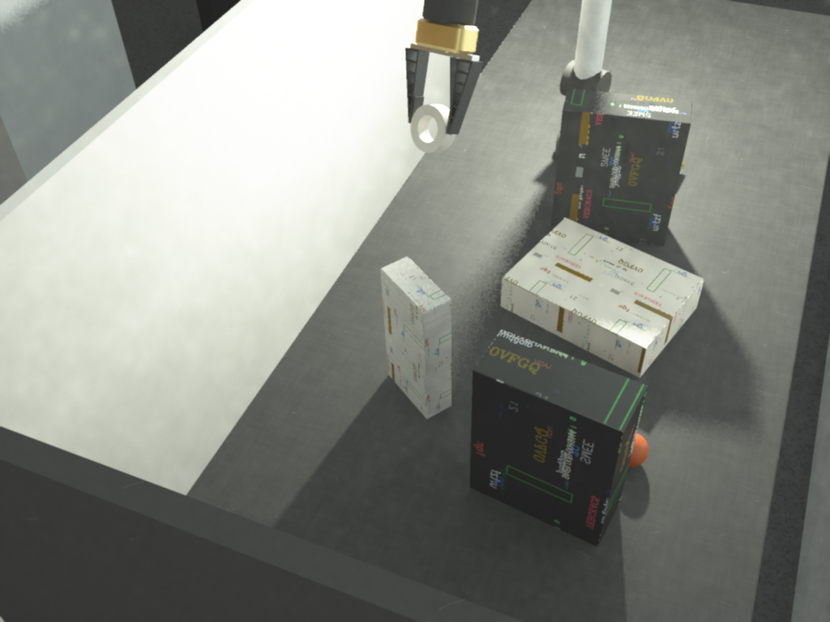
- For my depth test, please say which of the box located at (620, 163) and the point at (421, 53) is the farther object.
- The box located at (620, 163).
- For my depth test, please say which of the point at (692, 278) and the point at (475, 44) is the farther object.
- The point at (692, 278).
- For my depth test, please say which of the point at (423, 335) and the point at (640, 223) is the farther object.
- The point at (640, 223).
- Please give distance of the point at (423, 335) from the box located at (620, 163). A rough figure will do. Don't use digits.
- Forty-three centimetres.
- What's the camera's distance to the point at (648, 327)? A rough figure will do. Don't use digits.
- One hundred twelve centimetres.
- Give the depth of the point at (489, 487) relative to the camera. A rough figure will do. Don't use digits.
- One hundred one centimetres.
